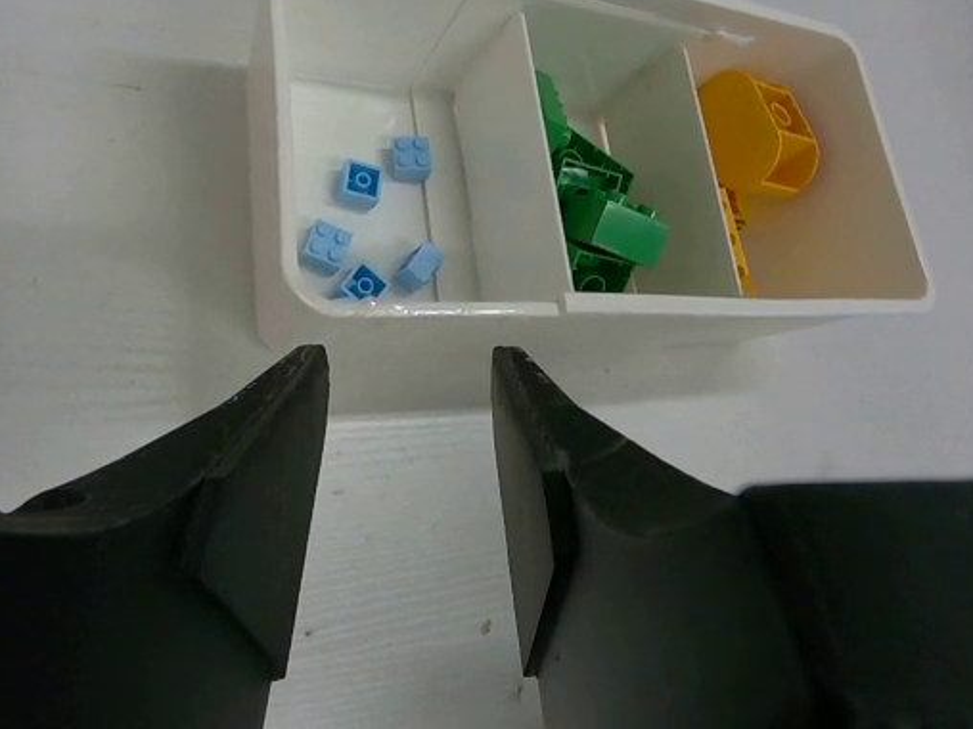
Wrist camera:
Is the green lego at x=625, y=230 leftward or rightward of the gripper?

right

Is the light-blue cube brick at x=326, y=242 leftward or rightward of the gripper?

left

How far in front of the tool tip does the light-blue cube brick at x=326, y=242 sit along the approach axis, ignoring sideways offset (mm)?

~118 mm

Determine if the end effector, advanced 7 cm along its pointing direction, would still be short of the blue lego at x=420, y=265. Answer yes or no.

yes

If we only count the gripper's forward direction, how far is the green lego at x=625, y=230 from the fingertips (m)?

~0.121 m

